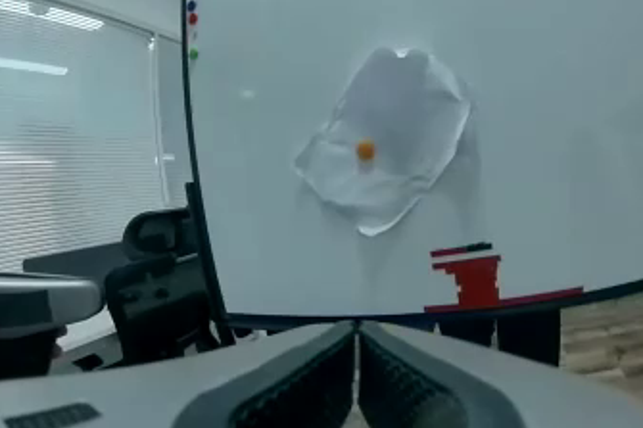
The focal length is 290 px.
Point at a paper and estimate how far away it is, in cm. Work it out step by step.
Pixel: (386, 137)
Edges: (334, 209), (442, 65)
Apparent size = √((442 - 334)² + (209 - 65)²) = 180 px
Real size ≈ 29.3 cm
Distance = focal length × real size / apparent size = 290 × 29.3 / 180 = 47.2 cm
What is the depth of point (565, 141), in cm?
36.3
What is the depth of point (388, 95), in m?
0.451
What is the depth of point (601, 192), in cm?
34.5
